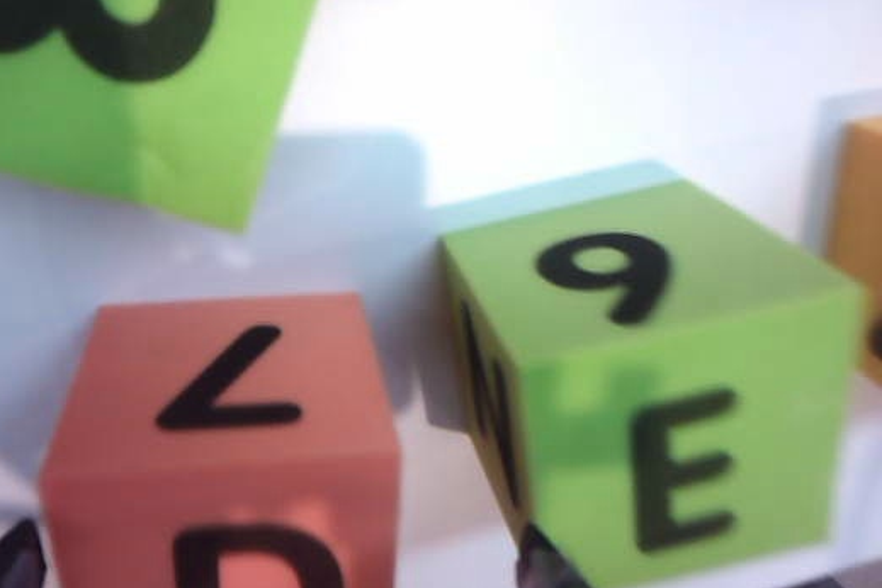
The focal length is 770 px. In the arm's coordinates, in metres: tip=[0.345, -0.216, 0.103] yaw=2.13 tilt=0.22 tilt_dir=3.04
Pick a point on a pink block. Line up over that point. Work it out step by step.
Pink block: pixel (220, 480)
Going straight down, the gripper lands at: (272, 467)
Offset right in the image ≈ -0.007 m
Offset up in the image ≈ -0.002 m
Image right, in the arm's axes = (cos(yaw), sin(yaw)) = (cos(2.13), sin(2.13)) = (-0.531, 0.848)
Image up, in the arm's axes = (-sin(yaw), cos(yaw)) = (-0.848, -0.531)
Move = offset right * image right + offset up * image up = -0.007 * (-0.531, 0.848) + (-0.002) * (-0.848, -0.531) = (0.005, -0.005) m
Target = tip + move = (0.345, -0.216) + (0.005, -0.005) = (0.350, -0.221) m
Length of the move = sqrt(0.005^2 + (-0.005)^2) = 0.007 m
Lined up already (within 0.02 m)? 0.007 < 0.02, so yes
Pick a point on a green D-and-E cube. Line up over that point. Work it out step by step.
Green D-and-E cube: pixel (656, 352)
Going straight down, the gripper lands at: (272, 467)
Offset right in the image ≈ 0.055 m
Offset up in the image ≈ 0.016 m
Image right, in the arm's axes = (cos(yaw), sin(yaw)) = (cos(2.13), sin(2.13)) = (-0.531, 0.848)
Image up, in the arm's axes = (-sin(yaw), cos(yaw)) = (-0.848, -0.531)
Move = offset right * image right + offset up * image up = 0.055 * (-0.531, 0.848) + 0.016 * (-0.848, -0.531) = (-0.043, 0.038) m
Target = tip + move = (0.345, -0.216) + (-0.043, 0.038) = (0.302, -0.178) m
Length of the move = sqrt((-0.043)^2 + 0.038^2) = 0.057 m
Lined up already (within 0.02 m)? 0.057 >= 0.02, so no
